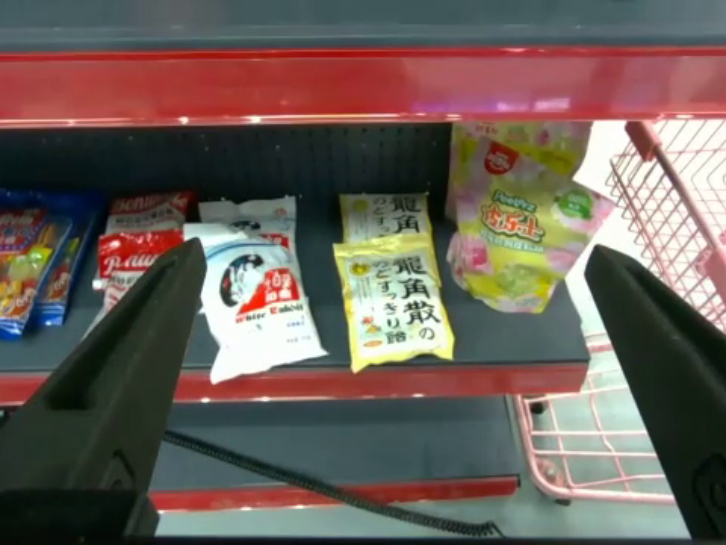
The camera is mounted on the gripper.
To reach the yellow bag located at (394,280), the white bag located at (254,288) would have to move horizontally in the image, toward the right.
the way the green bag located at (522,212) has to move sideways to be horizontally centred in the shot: left.
